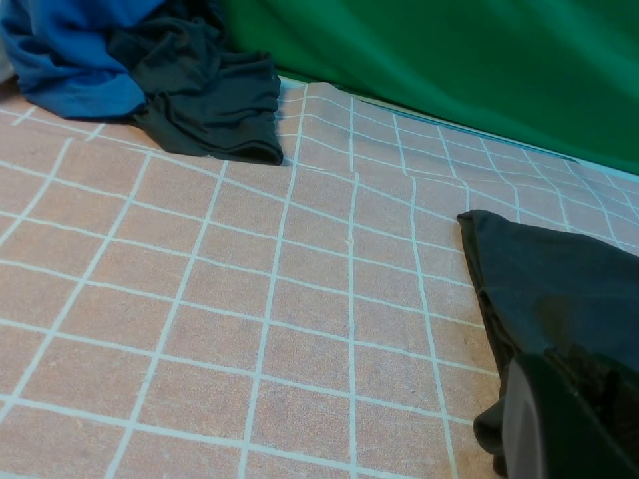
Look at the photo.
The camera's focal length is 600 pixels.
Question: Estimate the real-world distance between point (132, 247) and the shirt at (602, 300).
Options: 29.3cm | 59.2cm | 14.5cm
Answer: 29.3cm

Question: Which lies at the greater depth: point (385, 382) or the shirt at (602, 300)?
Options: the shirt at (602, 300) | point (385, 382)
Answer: the shirt at (602, 300)

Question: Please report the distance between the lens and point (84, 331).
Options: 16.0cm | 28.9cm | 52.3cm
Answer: 28.9cm

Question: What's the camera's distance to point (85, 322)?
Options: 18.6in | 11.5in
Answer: 11.5in

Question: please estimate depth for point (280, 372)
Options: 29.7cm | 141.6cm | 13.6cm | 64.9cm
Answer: 29.7cm

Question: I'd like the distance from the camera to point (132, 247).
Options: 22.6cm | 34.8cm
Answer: 34.8cm

